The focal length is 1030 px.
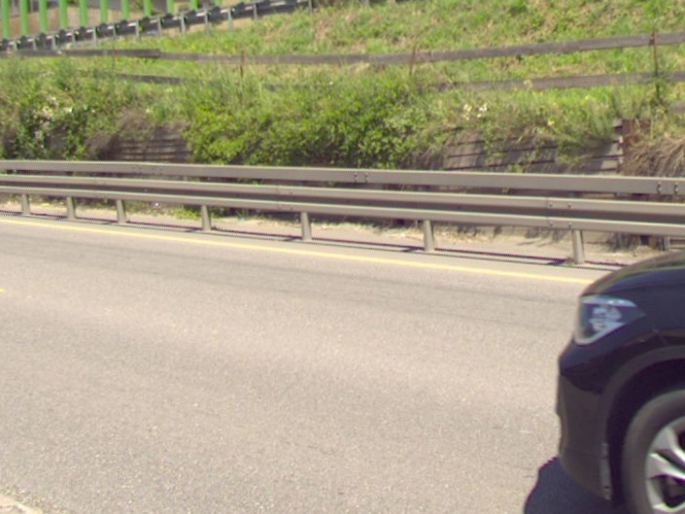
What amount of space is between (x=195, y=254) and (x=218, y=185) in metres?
4.91

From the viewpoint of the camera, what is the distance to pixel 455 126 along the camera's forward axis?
541 inches

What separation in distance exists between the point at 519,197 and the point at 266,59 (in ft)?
17.9

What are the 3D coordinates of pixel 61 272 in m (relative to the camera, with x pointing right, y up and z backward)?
(-2.91, -0.14, -10.95)

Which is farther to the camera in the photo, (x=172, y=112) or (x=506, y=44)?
(x=172, y=112)

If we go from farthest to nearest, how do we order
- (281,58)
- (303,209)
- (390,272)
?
(281,58)
(303,209)
(390,272)

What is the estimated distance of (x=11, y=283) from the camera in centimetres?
1029

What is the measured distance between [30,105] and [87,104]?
5.34 feet

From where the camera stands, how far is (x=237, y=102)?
16728 millimetres

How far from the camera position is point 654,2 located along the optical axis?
16.2 meters

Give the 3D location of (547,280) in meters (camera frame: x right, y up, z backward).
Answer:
(1.92, -0.21, -9.62)

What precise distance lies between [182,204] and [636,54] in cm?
701

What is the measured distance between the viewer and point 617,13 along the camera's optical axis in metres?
16.5

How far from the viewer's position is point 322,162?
15.4 m

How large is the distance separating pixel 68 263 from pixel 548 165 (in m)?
5.88

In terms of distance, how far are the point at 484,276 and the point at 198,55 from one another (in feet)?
39.0

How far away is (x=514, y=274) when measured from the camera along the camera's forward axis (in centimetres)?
1000

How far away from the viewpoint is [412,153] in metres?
14.1

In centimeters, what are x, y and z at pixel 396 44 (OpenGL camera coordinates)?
(98, 372, -1828)

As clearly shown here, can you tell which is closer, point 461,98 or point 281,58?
point 461,98

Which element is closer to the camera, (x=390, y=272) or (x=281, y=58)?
(x=390, y=272)

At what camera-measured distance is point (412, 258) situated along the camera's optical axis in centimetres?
1147

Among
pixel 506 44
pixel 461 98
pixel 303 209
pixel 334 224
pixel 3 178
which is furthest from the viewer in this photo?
pixel 3 178
